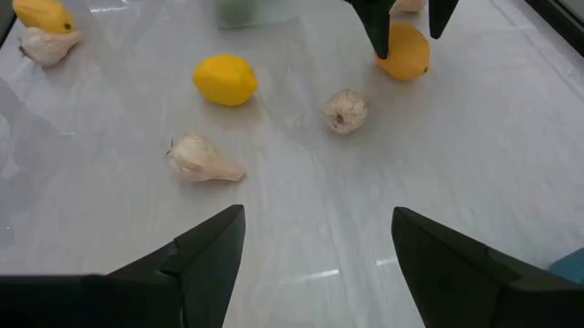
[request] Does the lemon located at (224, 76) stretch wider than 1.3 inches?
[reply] yes
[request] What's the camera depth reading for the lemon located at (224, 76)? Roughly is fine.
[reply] Close to 11 inches.
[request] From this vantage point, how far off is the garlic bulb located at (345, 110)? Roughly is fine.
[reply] It's roughly 11 inches from the lens.
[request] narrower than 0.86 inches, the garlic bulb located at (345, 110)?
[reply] no
